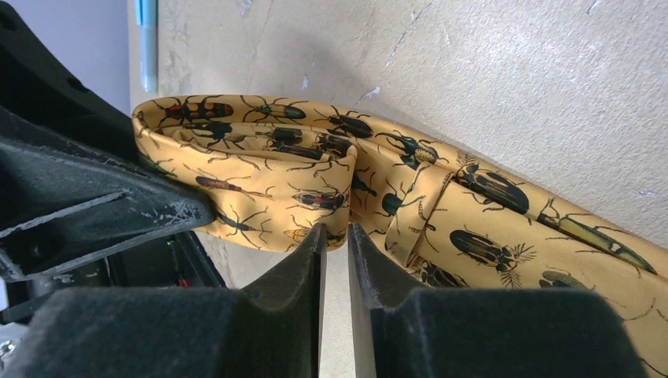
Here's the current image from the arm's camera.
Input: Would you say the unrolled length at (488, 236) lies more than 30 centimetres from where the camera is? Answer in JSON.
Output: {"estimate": false}
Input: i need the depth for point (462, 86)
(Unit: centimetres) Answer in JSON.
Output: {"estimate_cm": 12.9}
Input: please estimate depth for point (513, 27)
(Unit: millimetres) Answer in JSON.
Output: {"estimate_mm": 113}
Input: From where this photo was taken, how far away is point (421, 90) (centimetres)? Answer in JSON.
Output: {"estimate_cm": 14.2}
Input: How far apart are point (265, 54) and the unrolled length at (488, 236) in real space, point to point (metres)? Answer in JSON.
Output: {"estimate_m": 0.182}
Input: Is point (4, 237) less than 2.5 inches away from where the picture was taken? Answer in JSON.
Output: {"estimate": false}
